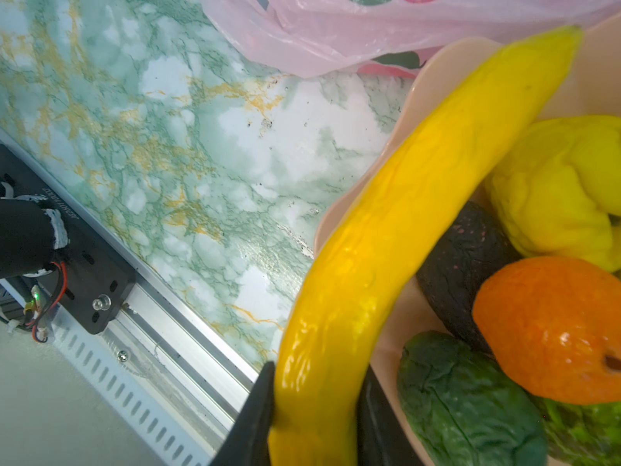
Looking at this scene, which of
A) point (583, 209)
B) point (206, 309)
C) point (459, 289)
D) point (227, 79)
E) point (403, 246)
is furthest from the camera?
point (206, 309)

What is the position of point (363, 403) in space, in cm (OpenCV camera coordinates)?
(1.4, 4.3, 7.1)

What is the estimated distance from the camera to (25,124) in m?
0.251

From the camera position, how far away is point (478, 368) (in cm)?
12.3

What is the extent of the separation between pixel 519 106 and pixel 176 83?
0.782 feet

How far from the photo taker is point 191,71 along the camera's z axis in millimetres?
213

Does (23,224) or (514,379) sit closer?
(514,379)

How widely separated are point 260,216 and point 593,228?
187 millimetres

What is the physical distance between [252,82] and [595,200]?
0.211 metres

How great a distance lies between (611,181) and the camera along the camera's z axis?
9.4 cm

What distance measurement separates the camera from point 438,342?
0.454 feet

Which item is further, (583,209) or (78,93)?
(78,93)

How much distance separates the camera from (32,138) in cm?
25.0

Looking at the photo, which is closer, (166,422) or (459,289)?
(459,289)

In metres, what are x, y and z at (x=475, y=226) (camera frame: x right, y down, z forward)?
(0.080, -0.003, 0.126)

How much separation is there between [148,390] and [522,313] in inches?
11.54

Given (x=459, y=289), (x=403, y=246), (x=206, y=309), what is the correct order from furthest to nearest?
(x=206, y=309)
(x=459, y=289)
(x=403, y=246)

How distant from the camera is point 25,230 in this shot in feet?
0.692

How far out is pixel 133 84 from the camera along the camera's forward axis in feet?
0.736

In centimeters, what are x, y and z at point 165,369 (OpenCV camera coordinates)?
(-13.2, 11.6, 24.1)

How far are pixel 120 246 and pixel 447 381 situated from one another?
0.892 feet

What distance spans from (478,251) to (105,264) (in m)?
0.286

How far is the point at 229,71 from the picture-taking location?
0.206 m
